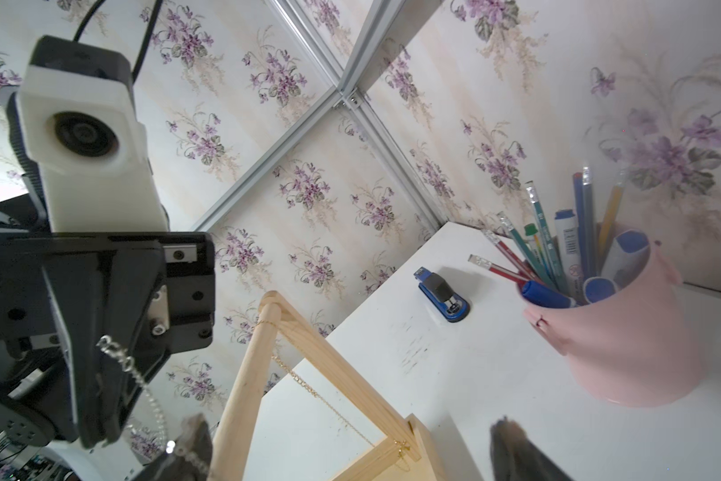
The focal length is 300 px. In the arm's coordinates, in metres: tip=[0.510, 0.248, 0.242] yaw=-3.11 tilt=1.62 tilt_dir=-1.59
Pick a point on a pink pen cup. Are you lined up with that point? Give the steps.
Pink pen cup: pixel (632, 338)
Where the gripper would land if lowered vertically: below the image
Offset right in the image ≈ 0.130 m
Offset up in the image ≈ 0.112 m
Image right, in the arm's axes = (cos(yaw), sin(yaw)) = (cos(-3.11), sin(-3.11)) = (-1.000, -0.032)
Image up, in the arm's axes = (-sin(yaw), cos(yaw)) = (0.032, -1.000)
Move = offset right × image right + offset up × image up = 0.130 × (-1.000, -0.032) + 0.112 × (0.032, -1.000) = (-0.126, -0.116) m
Target = tip + move = (0.510, 0.248) + (-0.126, -0.116) = (0.384, 0.132) m
Length of the move = √((-0.126)² + (-0.116)²) = 0.171 m
Lined up (within 0.02 m)? 0.171 ≥ 0.02, so no
